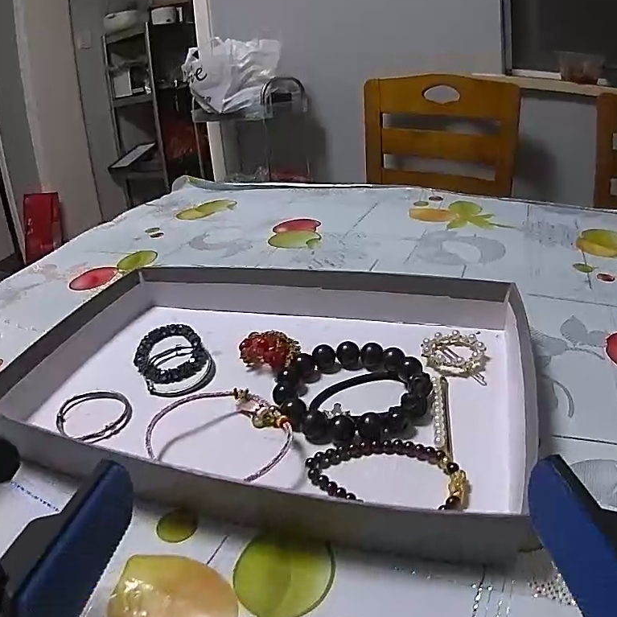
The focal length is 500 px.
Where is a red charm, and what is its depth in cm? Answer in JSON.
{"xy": [261, 347], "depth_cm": 31.8}
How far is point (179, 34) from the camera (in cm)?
226.7
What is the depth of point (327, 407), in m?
0.27
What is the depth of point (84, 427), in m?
0.27
